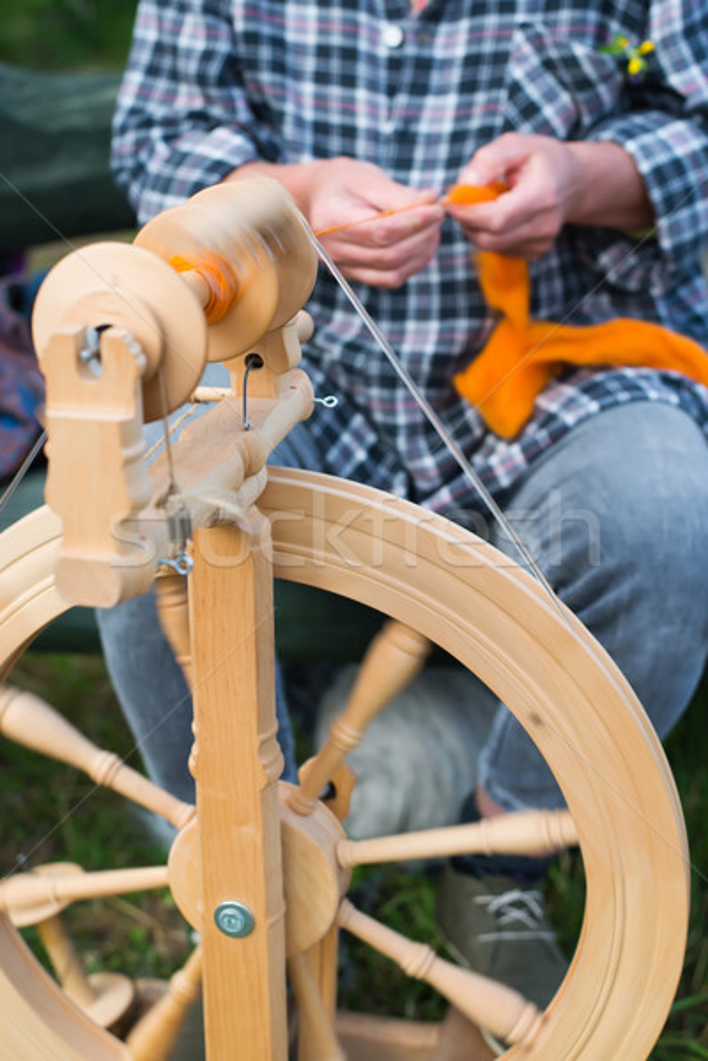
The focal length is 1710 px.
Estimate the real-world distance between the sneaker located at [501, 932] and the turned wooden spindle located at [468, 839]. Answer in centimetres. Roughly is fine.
35 cm.
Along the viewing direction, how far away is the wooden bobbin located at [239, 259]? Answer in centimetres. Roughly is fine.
94 cm.
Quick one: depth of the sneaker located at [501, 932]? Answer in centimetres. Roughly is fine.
142 cm.
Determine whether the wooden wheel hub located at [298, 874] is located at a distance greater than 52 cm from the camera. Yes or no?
Yes.
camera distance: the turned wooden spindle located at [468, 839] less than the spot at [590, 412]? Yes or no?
Yes.
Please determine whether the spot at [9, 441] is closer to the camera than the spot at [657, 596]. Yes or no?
No.
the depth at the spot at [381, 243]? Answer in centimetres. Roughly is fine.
123 cm.
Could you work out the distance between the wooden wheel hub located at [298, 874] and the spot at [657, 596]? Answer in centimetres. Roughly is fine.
34 cm.
